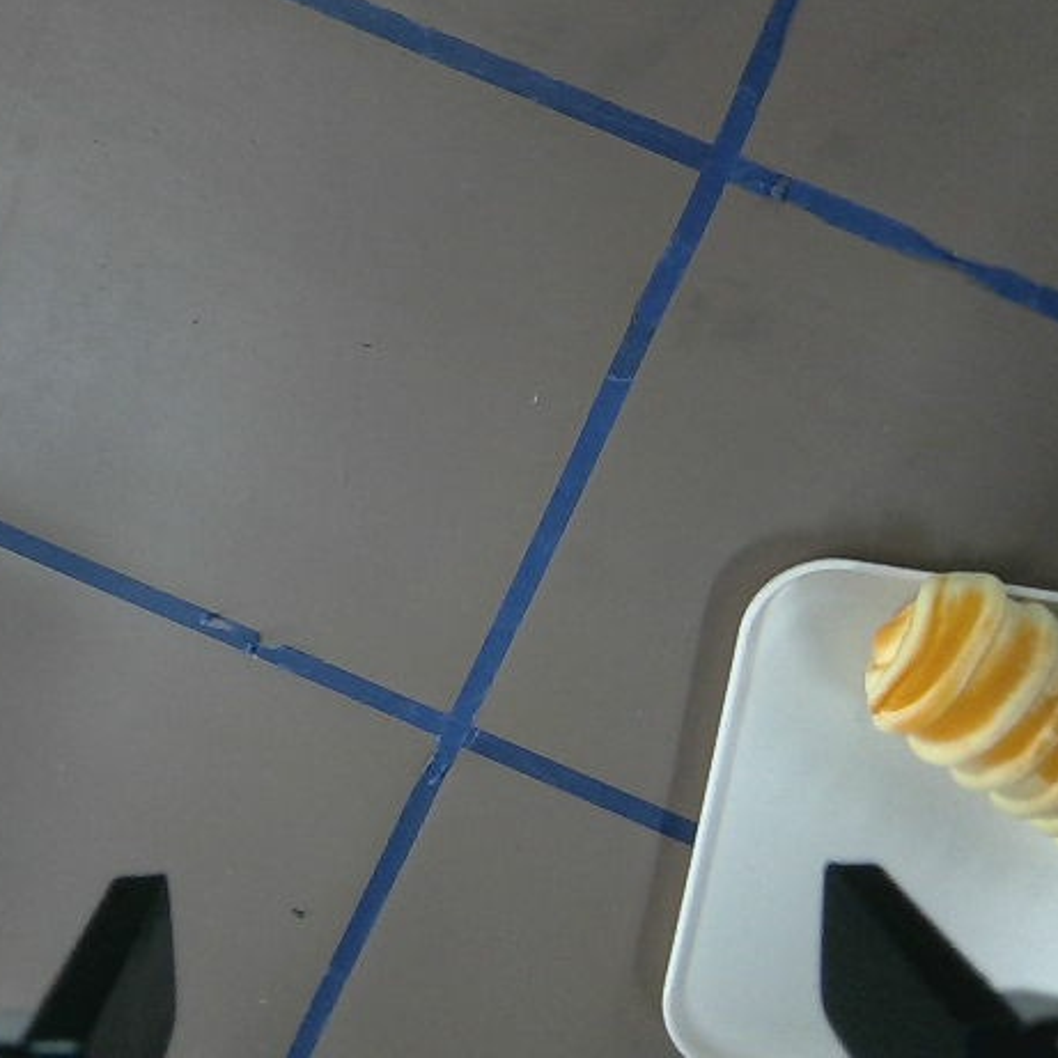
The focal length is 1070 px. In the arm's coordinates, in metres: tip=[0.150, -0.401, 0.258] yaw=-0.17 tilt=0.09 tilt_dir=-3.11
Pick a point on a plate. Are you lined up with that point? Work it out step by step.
Plate: at (811, 788)
Going straight down, the gripper lands at: (504, 567)
Error right in the picture ≈ 0.120 m
Error up in the picture ≈ -0.090 m
Picture right, in the arm's axes = (cos(yaw), sin(yaw)) = (cos(-0.17), sin(-0.17)) = (0.986, -0.169)
Picture up, in the arm's axes = (-sin(yaw), cos(yaw)) = (0.169, 0.986)
Move = error right * picture right + error up * picture up = 0.120 * (0.986, -0.169) + (-0.090) * (0.169, 0.986) = (0.103, -0.109) m
New position = tip + move = (0.150, -0.401) + (0.103, -0.109) = (0.253, -0.510) m
Length of the move = sqrt(0.103^2 + (-0.109)^2) = 0.150 m
Lined up (within 0.02 m)? 0.150 >= 0.02, so no
